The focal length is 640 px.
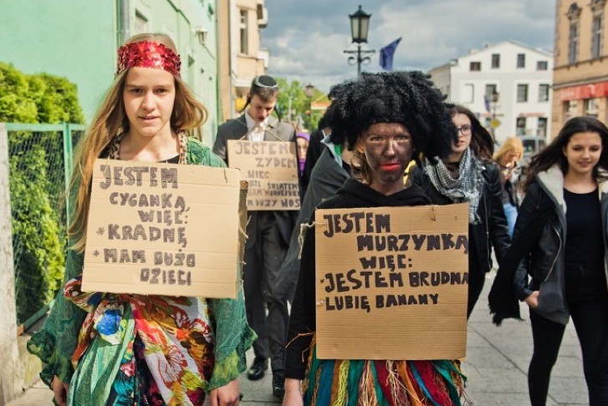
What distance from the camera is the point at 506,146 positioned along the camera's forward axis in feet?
25.2

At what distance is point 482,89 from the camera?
79.4 metres

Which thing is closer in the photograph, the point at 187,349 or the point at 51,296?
the point at 187,349

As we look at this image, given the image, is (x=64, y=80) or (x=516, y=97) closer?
(x=64, y=80)

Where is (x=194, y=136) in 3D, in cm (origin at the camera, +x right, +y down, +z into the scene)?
(-42, -25, 243)

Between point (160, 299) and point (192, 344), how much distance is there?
18 cm

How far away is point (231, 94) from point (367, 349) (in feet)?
70.0

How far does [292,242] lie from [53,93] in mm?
2668

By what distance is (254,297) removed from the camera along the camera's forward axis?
461 cm

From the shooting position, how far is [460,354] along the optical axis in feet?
6.96

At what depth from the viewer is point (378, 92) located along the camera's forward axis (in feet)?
7.20

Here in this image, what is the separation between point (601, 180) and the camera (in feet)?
11.3

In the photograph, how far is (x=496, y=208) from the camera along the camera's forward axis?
163 inches

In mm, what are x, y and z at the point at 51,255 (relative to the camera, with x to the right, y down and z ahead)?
(-1972, 412, 5000)

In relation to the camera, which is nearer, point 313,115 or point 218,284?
point 218,284

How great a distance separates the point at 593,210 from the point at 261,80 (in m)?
2.52

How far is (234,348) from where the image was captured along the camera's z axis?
2.11 meters

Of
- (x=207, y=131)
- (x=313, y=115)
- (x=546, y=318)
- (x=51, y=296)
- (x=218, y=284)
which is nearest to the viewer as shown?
(x=218, y=284)

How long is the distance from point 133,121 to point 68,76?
5.80m

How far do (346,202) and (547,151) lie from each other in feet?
6.26

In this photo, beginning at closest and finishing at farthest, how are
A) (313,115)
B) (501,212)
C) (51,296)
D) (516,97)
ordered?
(501,212) < (51,296) < (313,115) < (516,97)

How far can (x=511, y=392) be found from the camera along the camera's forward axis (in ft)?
14.3

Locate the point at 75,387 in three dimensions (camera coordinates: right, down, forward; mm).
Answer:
(-733, 591, 2055)
